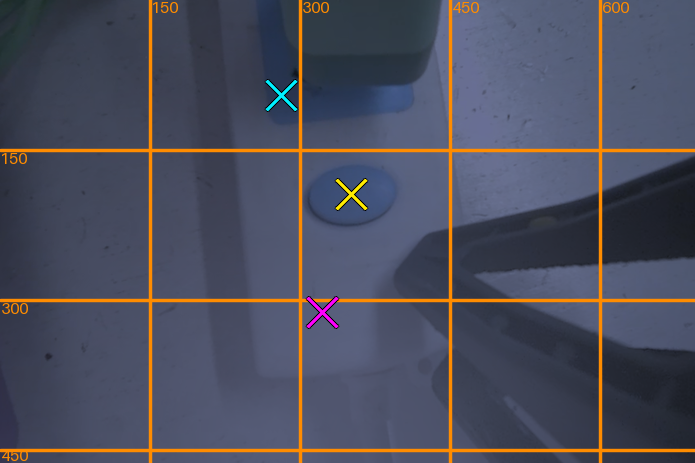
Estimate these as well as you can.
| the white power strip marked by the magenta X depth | 11.6 cm |
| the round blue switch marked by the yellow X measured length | 1.9 cm |
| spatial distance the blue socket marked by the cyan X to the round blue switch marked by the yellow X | 2.5 cm |
